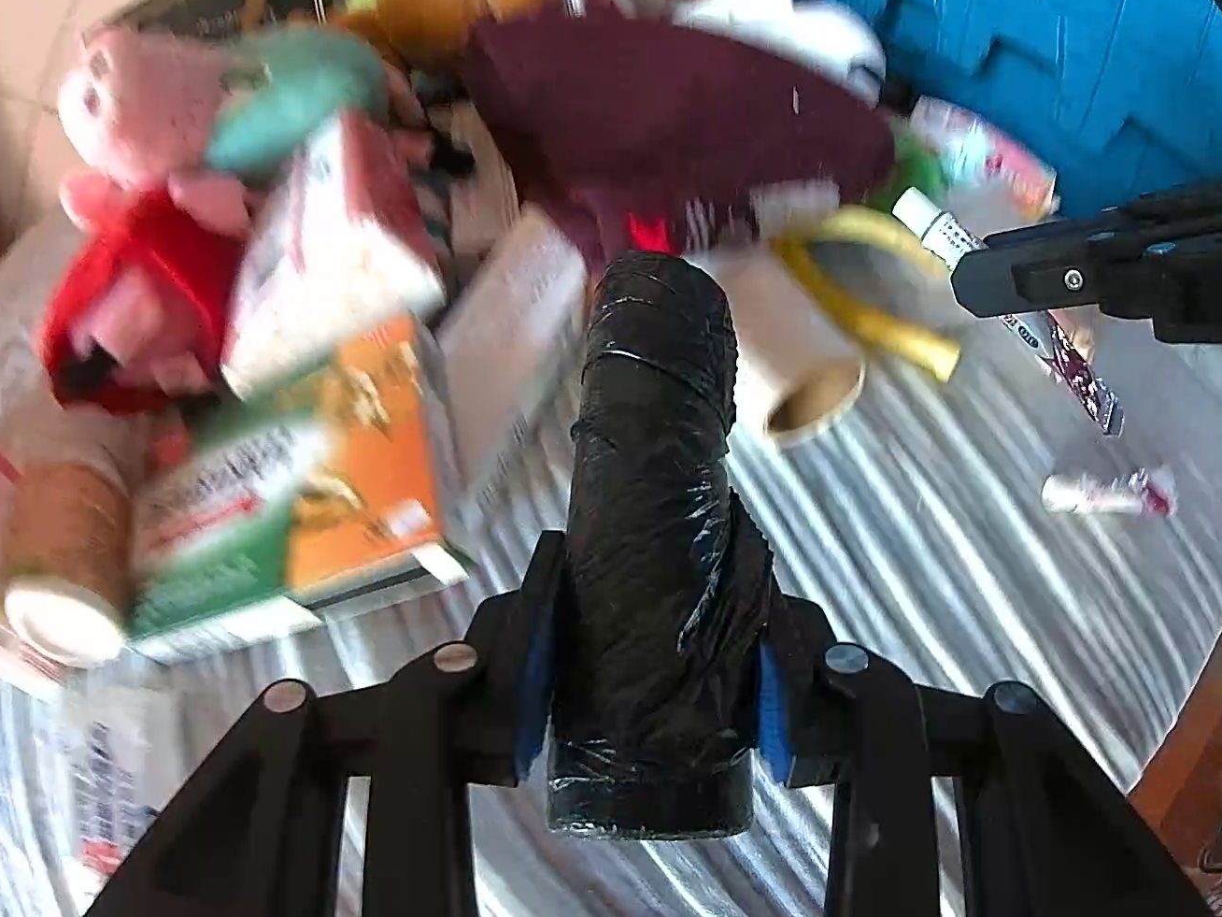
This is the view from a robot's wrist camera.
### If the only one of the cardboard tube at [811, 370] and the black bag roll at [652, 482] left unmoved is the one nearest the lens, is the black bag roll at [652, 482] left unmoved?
Yes.

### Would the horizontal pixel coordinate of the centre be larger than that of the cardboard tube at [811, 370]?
No.

